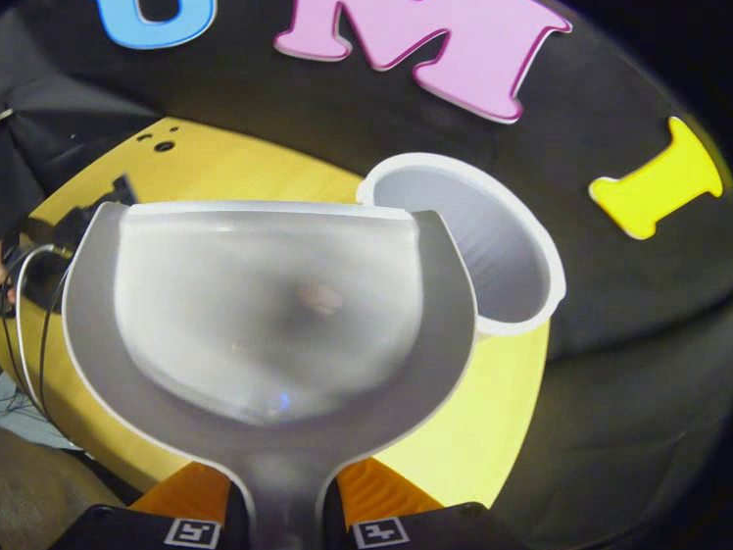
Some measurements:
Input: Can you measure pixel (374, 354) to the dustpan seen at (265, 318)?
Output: 6 centimeters
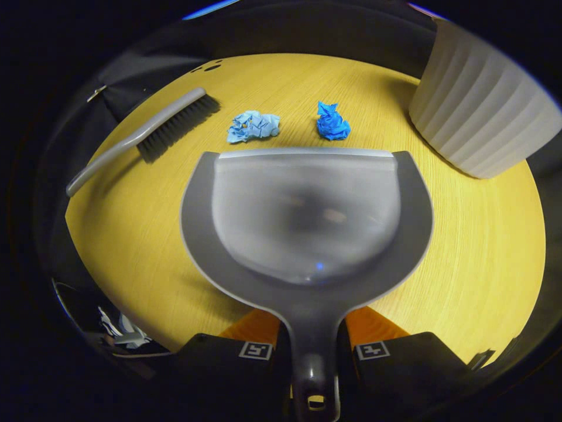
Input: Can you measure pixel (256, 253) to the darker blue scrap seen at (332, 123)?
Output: 16 centimeters
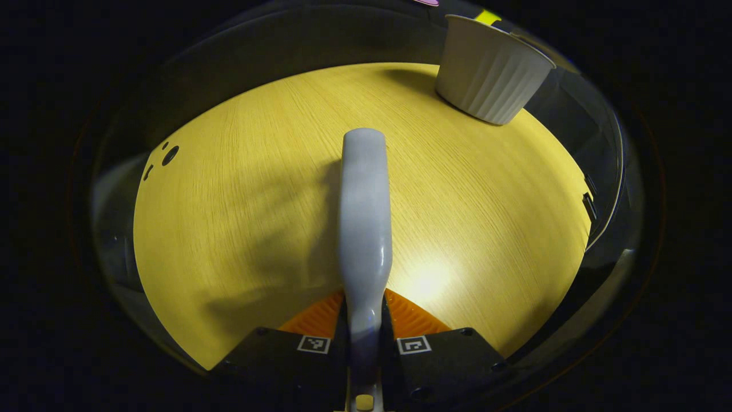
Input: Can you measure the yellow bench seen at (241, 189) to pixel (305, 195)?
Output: 8 centimeters
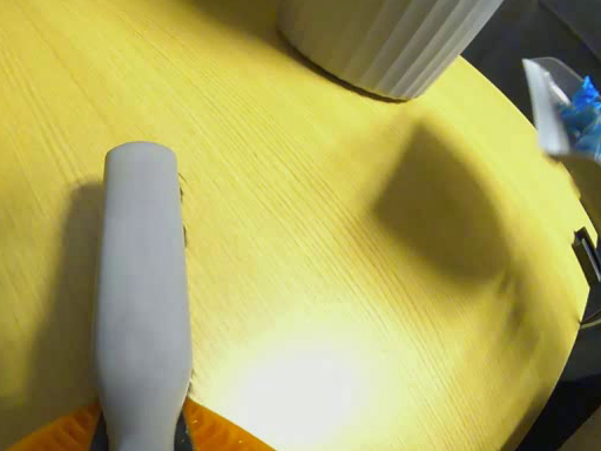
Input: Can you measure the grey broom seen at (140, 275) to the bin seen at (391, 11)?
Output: 28 centimeters
